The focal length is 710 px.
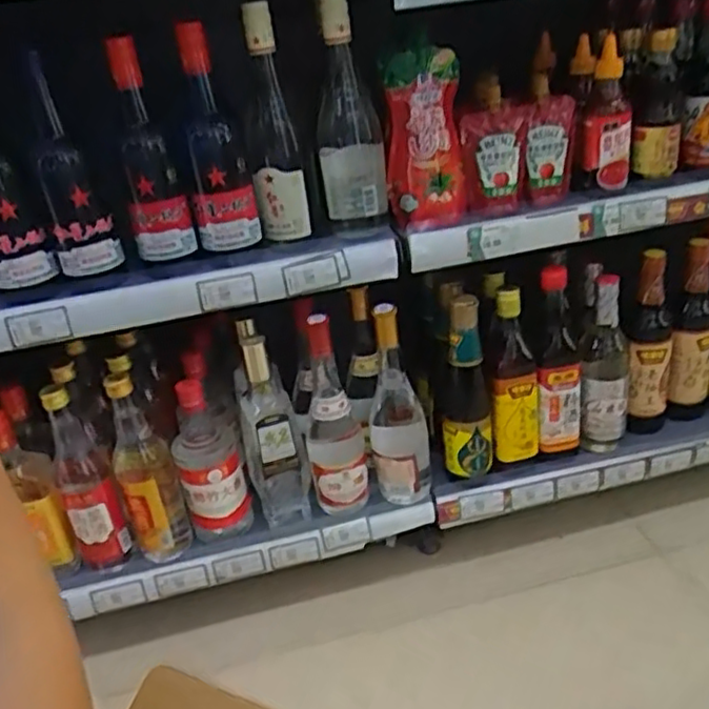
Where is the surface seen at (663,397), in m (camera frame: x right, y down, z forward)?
(0.430, 0.059, 0.993)

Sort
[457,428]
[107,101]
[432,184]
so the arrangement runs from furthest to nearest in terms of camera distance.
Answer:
[457,428] > [432,184] > [107,101]

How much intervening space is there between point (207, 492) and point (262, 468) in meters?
0.074

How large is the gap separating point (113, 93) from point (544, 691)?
81.1 cm

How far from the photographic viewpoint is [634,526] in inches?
39.90

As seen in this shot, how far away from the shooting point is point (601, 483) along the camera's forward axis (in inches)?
38.51

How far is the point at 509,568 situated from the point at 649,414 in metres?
0.295

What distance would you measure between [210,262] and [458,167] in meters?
0.303

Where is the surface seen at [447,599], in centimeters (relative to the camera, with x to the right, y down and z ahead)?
(12.4, 32.7, 95.2)

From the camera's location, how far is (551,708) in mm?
808

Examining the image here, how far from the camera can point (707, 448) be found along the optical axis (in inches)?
39.54

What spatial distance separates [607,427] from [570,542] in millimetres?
173

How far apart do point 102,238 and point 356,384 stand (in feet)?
1.246

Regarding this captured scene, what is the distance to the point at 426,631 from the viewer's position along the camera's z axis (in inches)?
35.91

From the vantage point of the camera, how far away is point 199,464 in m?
0.864

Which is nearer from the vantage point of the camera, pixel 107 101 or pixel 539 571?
pixel 107 101

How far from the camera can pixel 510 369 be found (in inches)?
36.86

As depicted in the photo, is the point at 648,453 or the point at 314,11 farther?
the point at 648,453

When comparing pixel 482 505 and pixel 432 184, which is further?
pixel 482 505

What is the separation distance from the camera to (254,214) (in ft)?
2.567

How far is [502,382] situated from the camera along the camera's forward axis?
899 millimetres

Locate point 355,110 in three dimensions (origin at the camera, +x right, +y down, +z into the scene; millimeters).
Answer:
(1, -267, 781)

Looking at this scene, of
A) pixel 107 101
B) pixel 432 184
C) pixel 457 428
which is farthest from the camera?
pixel 457 428
